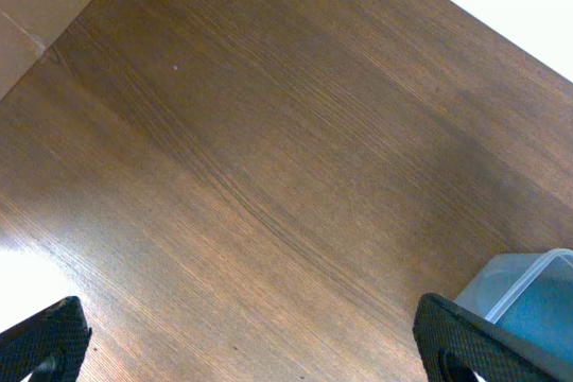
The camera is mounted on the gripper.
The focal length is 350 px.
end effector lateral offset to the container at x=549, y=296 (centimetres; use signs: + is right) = +33
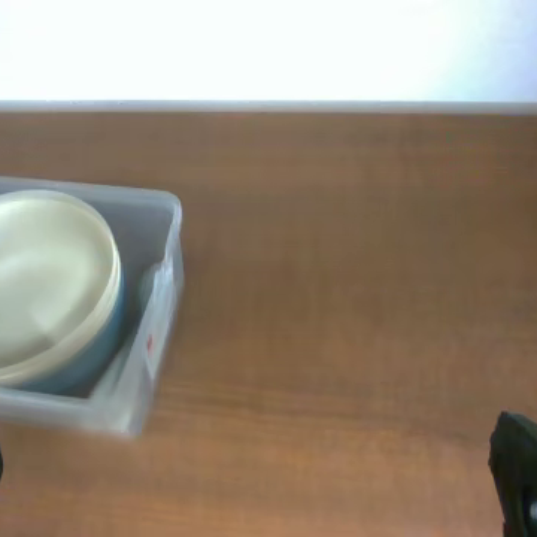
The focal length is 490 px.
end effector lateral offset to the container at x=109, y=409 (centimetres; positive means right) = -8
